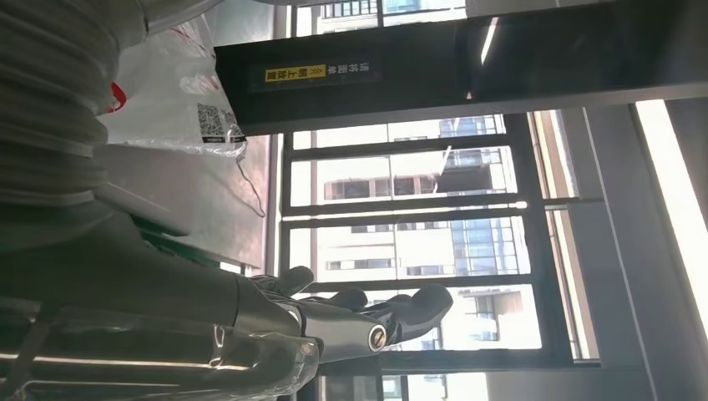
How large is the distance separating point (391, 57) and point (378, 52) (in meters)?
0.020

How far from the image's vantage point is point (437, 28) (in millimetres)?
518

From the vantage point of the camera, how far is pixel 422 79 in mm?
504

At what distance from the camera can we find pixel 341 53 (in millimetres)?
526

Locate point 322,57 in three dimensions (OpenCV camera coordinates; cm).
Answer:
(-4.4, -21.8, 52.8)

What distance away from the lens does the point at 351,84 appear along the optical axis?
51.3 cm

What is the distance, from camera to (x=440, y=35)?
515 mm

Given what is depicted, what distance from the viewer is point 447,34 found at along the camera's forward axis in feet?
1.687

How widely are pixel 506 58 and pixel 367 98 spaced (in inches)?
7.92

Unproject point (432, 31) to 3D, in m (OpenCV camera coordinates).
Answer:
(0.115, -0.252, 0.518)

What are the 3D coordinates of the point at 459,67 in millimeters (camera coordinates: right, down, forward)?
(150, -194, 502)

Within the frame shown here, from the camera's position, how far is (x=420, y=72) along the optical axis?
0.507 metres

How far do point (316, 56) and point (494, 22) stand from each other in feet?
0.860

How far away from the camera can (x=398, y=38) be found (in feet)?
1.711

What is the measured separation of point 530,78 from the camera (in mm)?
491
